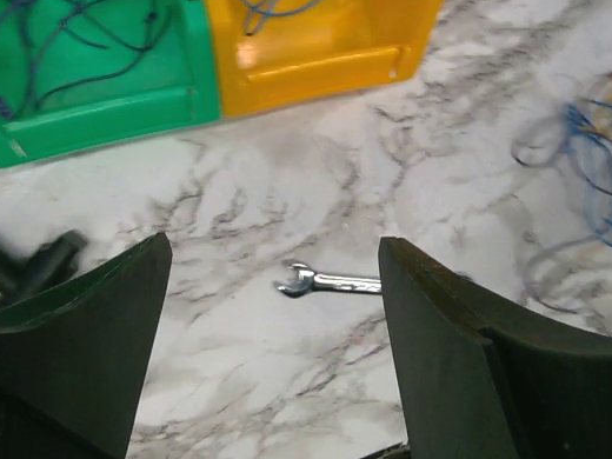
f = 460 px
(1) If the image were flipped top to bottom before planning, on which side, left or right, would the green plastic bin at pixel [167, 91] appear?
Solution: left
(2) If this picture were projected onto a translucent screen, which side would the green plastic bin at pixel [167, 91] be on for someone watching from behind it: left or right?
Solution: right
